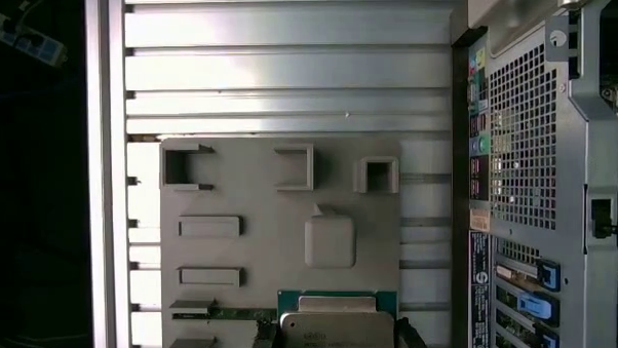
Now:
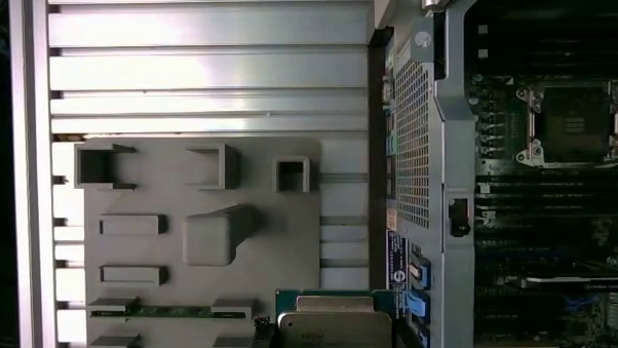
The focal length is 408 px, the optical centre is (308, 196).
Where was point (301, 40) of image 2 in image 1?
[380, 40]
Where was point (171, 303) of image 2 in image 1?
[249, 305]
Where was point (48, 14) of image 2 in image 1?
[124, 14]
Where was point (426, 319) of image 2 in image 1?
[553, 321]
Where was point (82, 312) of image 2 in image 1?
[158, 314]
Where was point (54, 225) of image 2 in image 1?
[129, 226]
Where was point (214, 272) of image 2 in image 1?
[292, 274]
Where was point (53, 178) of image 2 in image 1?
[128, 178]
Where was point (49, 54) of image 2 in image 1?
[125, 55]
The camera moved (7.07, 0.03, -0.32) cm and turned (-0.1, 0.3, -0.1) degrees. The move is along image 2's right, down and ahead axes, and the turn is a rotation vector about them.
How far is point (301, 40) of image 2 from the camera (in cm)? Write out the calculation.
Same point in image 1: (380, 40)
Lens distortion: small
Without the rotation = (380, 40) rotated by (0.1, -0.3, 0.1) degrees = (378, 39)
Parallax in x = 378 - 301 = 77 px
Pixels from centre = 378 - 308 = 70 px
Depth = (focal length × move right - pixels from centre × move ahead) / parallax = (408 × 7.07 - 70 × (-0.32)) / 77 = (2884.56 - (-22.4)) / 77 = 2906.96 / 77 = 37.8 cm
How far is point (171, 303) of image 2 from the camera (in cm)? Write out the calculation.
Same point in image 1: (249, 305)
Lens distortion: small
Without the rotation = (249, 305) rotated by (0.1, -0.3, 0.1) degrees = (247, 304)
Parallax in x = 247 - 171 = 76 px
Pixels from centre = 247 - 308 = -61 px
Depth = (focal length × move right - pixels from centre × move ahead) / parallax = (408 × 7.07 - (-61) × (-0.32)) / 76 = (2884.56 - 19.52) / 76 = 2865.04 / 76 = 37.7 cm
